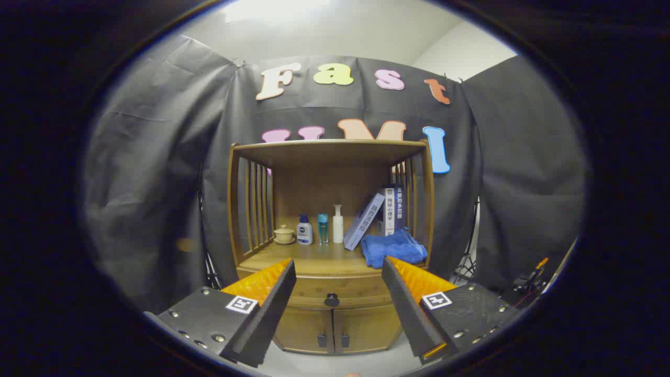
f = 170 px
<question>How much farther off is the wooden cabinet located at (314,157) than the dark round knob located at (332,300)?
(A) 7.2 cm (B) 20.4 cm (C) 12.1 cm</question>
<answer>(B)</answer>
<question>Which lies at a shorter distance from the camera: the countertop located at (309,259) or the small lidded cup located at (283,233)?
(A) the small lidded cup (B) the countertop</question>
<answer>(B)</answer>
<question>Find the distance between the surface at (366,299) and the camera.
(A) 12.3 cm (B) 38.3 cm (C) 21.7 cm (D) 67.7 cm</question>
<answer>(B)</answer>
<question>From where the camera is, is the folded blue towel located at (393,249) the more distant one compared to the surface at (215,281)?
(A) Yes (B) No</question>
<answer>(B)</answer>
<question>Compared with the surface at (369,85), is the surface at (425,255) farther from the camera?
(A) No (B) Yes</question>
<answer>(A)</answer>
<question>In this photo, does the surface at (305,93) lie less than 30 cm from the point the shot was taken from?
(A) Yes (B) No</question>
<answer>(B)</answer>
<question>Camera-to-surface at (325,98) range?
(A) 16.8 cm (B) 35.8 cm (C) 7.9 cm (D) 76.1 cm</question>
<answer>(D)</answer>
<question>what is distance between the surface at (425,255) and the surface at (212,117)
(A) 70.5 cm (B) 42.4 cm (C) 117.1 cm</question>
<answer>(C)</answer>
